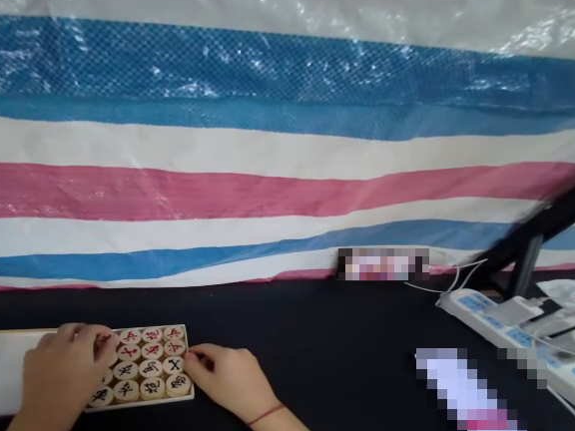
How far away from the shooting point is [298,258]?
545mm

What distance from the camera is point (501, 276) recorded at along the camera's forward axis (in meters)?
0.659

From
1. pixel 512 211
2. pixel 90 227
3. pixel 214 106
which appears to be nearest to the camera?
pixel 214 106

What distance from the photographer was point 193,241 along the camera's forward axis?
37.0 centimetres

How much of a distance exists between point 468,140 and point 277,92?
0.786ft

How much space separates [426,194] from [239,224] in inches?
10.29

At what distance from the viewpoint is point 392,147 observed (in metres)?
0.349

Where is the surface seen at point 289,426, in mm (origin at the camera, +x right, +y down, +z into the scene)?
(6, 261, 259)

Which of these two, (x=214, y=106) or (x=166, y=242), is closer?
(x=214, y=106)

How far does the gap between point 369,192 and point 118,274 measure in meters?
0.337

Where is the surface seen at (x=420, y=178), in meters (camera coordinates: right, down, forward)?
(0.155, -0.053, 0.436)

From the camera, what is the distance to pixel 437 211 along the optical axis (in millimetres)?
529

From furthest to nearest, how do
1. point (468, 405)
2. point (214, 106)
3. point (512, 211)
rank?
point (512, 211), point (468, 405), point (214, 106)

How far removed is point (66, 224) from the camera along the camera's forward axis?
0.302 meters

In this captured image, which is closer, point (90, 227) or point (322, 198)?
point (90, 227)

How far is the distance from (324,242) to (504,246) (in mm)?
346

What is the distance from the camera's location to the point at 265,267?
1.681 ft

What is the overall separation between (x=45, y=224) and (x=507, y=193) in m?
0.620

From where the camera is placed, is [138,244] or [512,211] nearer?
[138,244]

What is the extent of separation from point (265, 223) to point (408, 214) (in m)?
0.230

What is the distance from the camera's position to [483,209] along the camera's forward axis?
0.554 meters

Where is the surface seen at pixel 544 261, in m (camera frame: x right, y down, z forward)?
(0.492, 0.128, 0.708)

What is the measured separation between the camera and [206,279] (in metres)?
0.445
